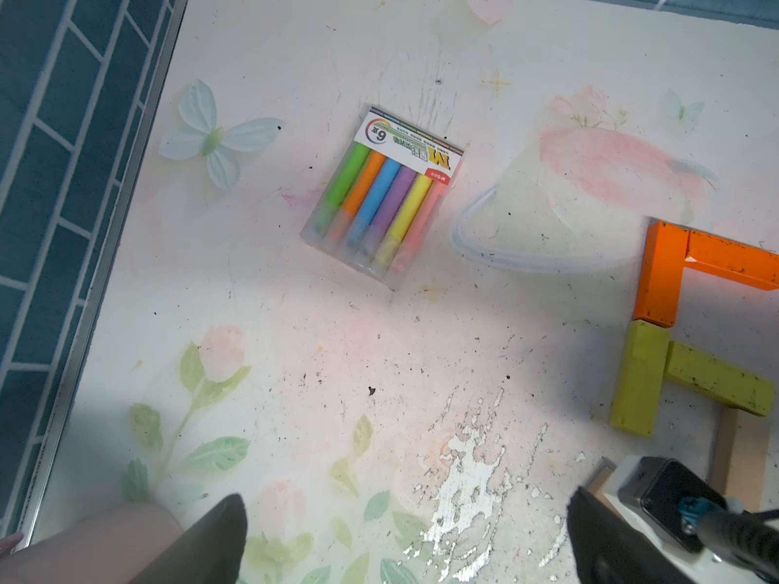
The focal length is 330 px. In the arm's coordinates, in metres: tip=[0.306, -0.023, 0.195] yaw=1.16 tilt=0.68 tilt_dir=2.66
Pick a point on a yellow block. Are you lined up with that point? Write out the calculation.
Yellow block: pixel (733, 386)
Where the gripper would land if it went straight down: (394, 421)
Gap right in the image: about 0.291 m
Gap up in the image: about 0.029 m
Image right, in the arm's axes = (cos(yaw), sin(yaw)) = (cos(1.16), sin(1.16)) = (0.399, 0.917)
Image up, in the arm's axes = (-sin(yaw), cos(yaw)) = (-0.917, 0.399)
Move = gap right * image right + gap up * image up = 0.291 * (0.399, 0.917) + 0.029 * (-0.917, 0.399) = (0.090, 0.278) m
Goal = tip + move = (0.306, -0.023) + (0.090, 0.278) = (0.396, 0.255) m
Length of the move = sqrt(0.090^2 + 0.278^2) = 0.292 m
Lined up (within 0.02 m)? 0.292 >= 0.02, so no
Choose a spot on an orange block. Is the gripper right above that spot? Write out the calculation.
Orange block: pixel (739, 262)
Where the gripper would land if it went straight down: (394, 421)
Gap right in the image: about 0.317 m
Gap up in the image: about 0.133 m
Image right, in the arm's axes = (cos(yaw), sin(yaw)) = (cos(1.16), sin(1.16)) = (0.399, 0.917)
Image up, in the arm's axes = (-sin(yaw), cos(yaw)) = (-0.917, 0.399)
Move = gap right * image right + gap up * image up = 0.317 * (0.399, 0.917) + 0.133 * (-0.917, 0.399) = (0.005, 0.344) m
Goal = tip + move = (0.306, -0.023) + (0.005, 0.344) = (0.311, 0.321) m
Length of the move = sqrt(0.005^2 + 0.344^2) = 0.344 m
Lined up (within 0.02 m)? 0.344 >= 0.02, so no
